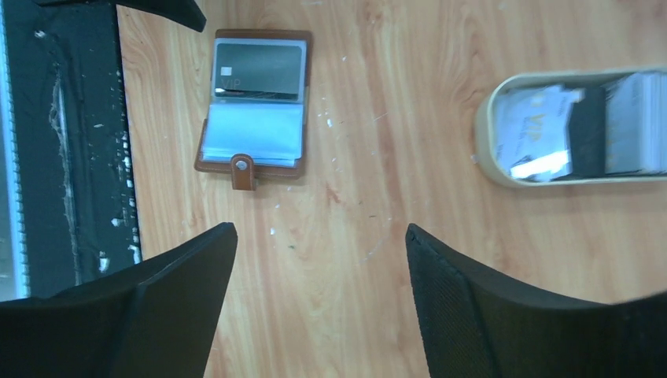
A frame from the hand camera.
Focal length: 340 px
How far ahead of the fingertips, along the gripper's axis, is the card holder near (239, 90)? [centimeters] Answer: 21.4 cm
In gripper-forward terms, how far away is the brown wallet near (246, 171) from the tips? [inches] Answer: 5.0 in
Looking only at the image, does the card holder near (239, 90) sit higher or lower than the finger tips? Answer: Higher
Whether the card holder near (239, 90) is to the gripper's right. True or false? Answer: False
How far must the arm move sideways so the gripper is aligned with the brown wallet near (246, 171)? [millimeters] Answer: Left: 71 mm
